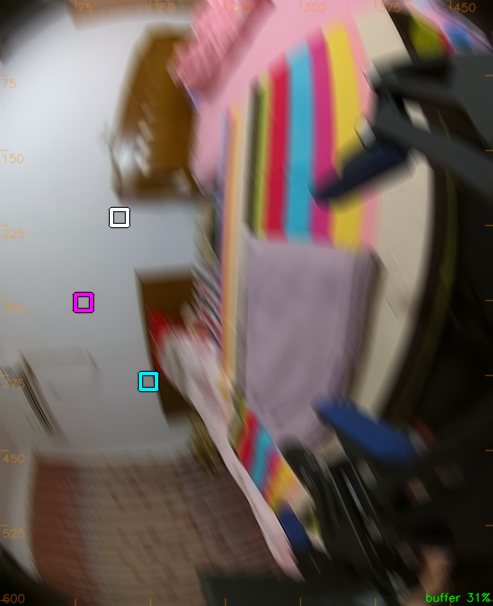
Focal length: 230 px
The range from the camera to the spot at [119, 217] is 1.51 m.
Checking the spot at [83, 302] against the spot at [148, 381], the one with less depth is the spot at [83, 302].
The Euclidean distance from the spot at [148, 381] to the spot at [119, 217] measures 1.49 m.
